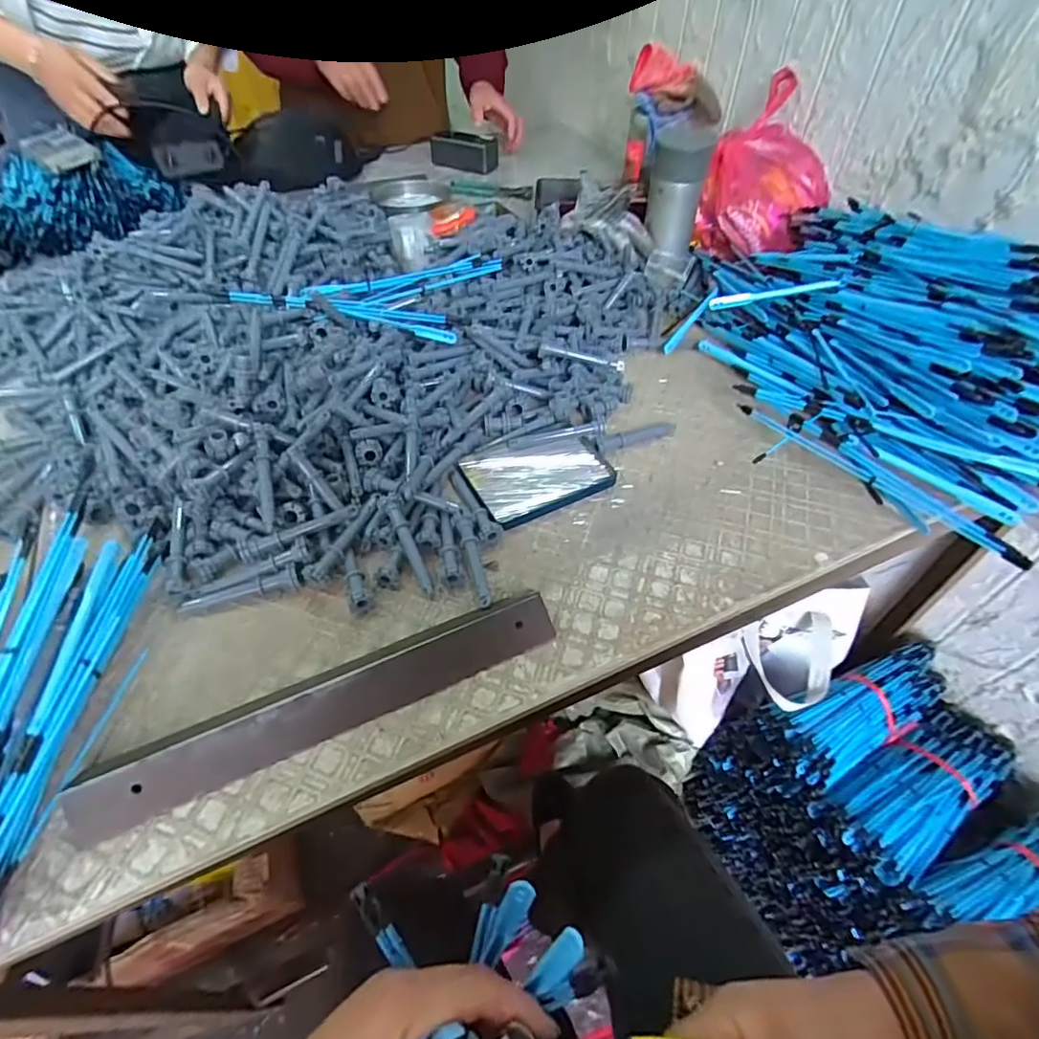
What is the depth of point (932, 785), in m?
0.677
